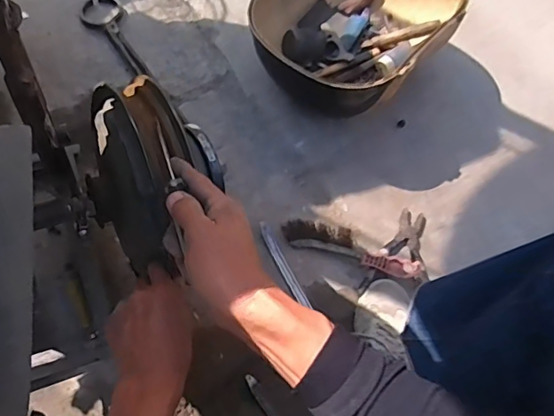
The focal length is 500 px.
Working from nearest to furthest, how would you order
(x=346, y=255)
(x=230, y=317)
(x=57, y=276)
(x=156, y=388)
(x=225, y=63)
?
(x=230, y=317), (x=156, y=388), (x=57, y=276), (x=346, y=255), (x=225, y=63)

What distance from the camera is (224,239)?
0.40 metres

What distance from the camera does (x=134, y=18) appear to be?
3.373ft

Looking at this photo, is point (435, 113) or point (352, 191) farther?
point (435, 113)

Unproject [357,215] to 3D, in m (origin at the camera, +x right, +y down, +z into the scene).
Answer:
(0.140, 0.013, 0.944)

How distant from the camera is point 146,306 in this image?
469 mm

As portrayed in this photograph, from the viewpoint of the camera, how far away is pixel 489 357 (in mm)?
556

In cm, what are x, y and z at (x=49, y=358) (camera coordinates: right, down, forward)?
(-33.4, 22.1, 68.6)

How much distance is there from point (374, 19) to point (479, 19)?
0.929 ft

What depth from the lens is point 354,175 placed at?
97.0 cm

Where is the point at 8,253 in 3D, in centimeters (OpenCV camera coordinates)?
(-16.7, 2.8, 28.7)

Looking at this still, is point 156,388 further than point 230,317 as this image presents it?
Yes

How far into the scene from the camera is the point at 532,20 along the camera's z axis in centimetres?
126.5

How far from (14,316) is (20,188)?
0.266 feet

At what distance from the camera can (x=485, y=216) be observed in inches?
38.95

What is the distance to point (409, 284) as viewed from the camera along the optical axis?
0.89m

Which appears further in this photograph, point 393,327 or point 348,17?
point 348,17

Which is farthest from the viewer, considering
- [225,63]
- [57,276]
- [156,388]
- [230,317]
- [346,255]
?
[225,63]

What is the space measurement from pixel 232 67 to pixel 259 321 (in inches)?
29.31

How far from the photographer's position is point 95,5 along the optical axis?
999 mm

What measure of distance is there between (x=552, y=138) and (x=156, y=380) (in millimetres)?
1000

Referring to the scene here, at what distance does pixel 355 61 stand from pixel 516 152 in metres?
0.37

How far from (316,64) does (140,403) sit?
79.7cm
